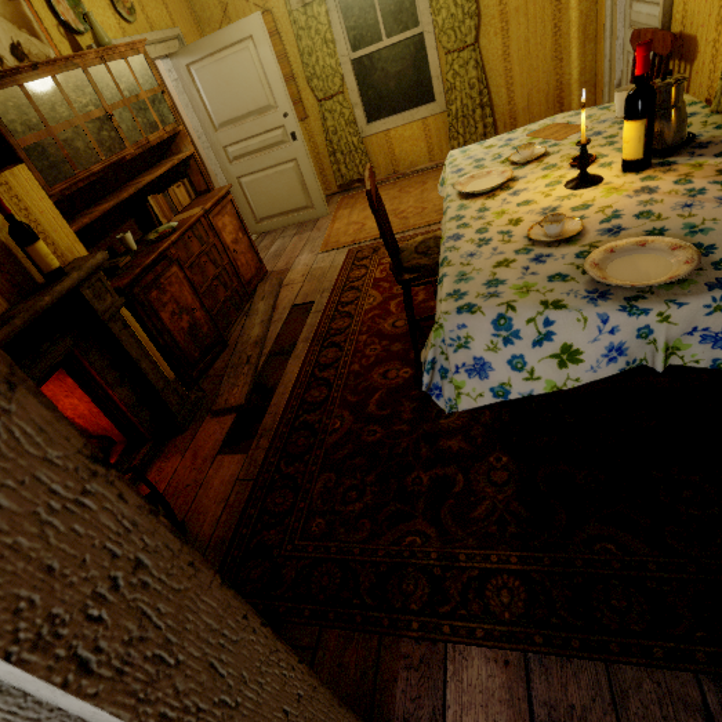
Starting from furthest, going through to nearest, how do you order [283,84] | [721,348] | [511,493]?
[283,84] → [511,493] → [721,348]

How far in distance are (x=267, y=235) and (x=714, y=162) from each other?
470cm

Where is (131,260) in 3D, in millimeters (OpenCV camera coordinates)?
(-1699, -747, 3136)

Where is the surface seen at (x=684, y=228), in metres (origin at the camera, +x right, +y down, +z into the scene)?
(1.08, -0.45, 1.57)

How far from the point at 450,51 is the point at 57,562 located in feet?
18.9

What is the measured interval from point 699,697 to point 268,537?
63.2 inches

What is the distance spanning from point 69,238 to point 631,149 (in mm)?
2921

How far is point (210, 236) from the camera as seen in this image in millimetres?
3789

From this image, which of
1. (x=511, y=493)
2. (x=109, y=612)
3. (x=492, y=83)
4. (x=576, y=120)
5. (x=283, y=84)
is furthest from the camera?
(x=492, y=83)

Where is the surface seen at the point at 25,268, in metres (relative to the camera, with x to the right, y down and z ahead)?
(-1.79, -0.50, 2.22)

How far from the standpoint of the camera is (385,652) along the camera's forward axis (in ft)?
5.30

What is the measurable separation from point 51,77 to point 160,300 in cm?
147

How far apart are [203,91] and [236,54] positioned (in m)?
0.56

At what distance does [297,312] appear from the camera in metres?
3.84

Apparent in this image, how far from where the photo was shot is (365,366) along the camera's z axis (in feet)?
9.59

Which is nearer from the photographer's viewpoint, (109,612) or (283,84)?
(109,612)

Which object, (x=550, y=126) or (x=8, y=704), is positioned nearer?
(x=8, y=704)

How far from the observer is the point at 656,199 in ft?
5.80

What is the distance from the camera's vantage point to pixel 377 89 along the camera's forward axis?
5.30m

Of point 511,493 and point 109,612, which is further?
point 511,493

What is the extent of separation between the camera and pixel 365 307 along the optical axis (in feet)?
11.5

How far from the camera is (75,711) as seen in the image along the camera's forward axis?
0.60m

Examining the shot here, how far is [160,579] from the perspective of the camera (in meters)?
0.63
